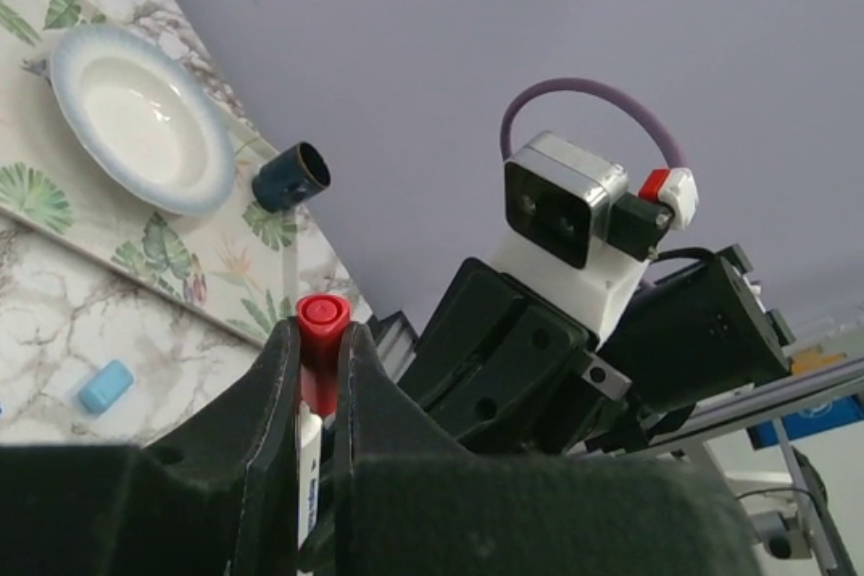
Query: In a left-to-right mirrored copy of this picture, which half holds the blue cup at <295, 175>: right or left?
Result: right
Query: Does the red cap at <324, 315> fail to be nearer the lens than the blue cup at <295, 175>?
Result: no
Query: Would a small pan to the left move the blue cup at <295, 175> closer to the edge of the picture?
Result: no
Query: If the camera faces along -z, as in OpenGL, which would have the larger z coordinate, the blue cup at <295, 175> or the red cap at <324, 315>?
Result: the red cap
